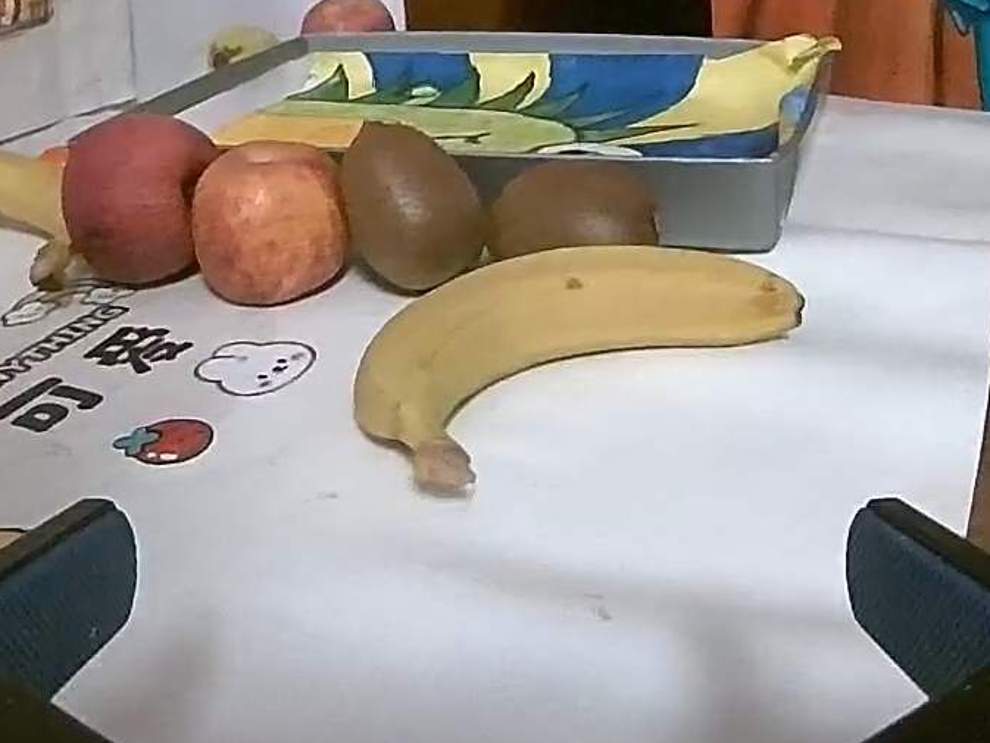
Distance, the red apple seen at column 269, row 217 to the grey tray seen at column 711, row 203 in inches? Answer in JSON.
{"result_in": 6.7}
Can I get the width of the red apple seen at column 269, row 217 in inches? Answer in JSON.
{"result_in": 2.4}
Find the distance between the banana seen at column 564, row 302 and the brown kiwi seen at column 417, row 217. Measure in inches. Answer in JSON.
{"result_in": 3.0}
